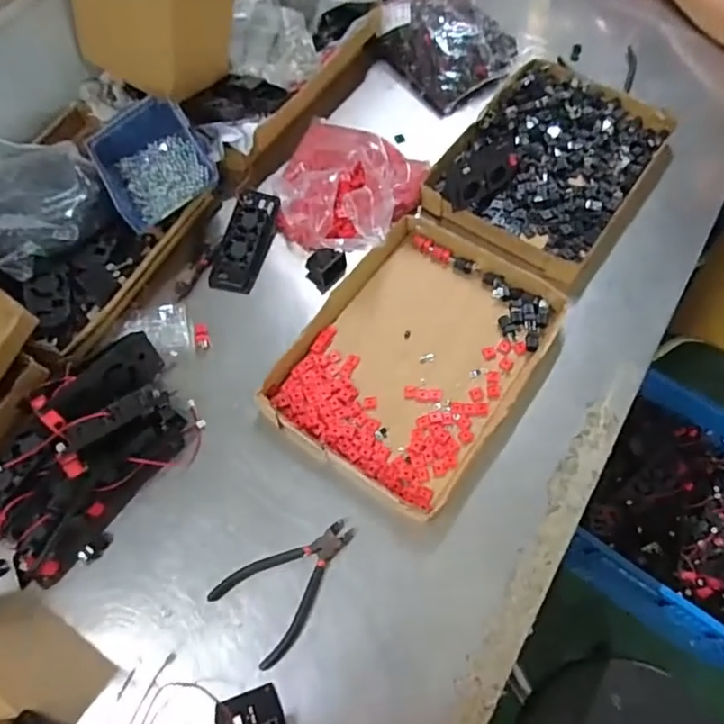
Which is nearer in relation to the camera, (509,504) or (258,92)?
(509,504)

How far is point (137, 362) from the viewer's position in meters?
0.616

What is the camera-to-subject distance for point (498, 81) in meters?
0.869

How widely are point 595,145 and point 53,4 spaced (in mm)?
737

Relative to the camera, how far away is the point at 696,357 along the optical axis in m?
1.550

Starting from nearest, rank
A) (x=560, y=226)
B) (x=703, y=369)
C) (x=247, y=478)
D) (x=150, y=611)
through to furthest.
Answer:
(x=150, y=611) → (x=247, y=478) → (x=560, y=226) → (x=703, y=369)

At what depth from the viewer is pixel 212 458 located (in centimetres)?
62.9

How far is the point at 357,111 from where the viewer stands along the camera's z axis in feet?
2.887

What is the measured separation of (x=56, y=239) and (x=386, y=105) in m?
0.515

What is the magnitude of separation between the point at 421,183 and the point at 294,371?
1.013ft

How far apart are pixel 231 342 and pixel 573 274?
0.424 metres

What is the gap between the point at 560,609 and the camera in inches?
52.48

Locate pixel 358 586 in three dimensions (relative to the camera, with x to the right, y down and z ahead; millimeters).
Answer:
(-3, 220, 559)

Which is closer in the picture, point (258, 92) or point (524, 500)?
point (524, 500)

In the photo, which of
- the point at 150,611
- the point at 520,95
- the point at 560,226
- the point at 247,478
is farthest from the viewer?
the point at 520,95

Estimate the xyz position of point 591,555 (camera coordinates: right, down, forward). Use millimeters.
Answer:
(458, 386, 1139)

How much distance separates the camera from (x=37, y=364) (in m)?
0.607

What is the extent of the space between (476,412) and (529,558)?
6.28 inches

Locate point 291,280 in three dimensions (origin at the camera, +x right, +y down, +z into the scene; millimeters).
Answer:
(-89, -103, 718)

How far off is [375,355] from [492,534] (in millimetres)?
234

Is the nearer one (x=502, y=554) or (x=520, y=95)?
(x=502, y=554)

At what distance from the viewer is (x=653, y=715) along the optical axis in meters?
0.824

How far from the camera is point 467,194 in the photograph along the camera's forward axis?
0.737m
